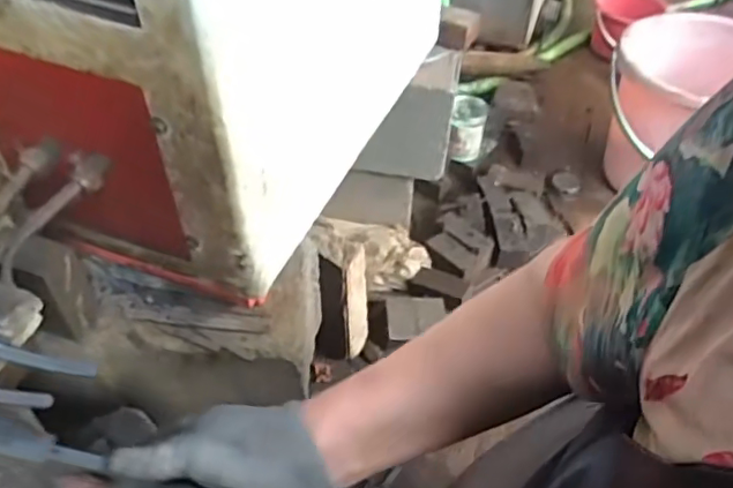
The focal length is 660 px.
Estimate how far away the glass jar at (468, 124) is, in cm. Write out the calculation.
Opposite edges: (473, 95), (461, 163)
Real size ≈ 14.6 cm
Size in the image = √((473 - 461)² + (163 - 95)²) = 69 px
Distance from the camera = focal length × real size / size in the image = 660 × 14.6 / 69 = 139.7 cm
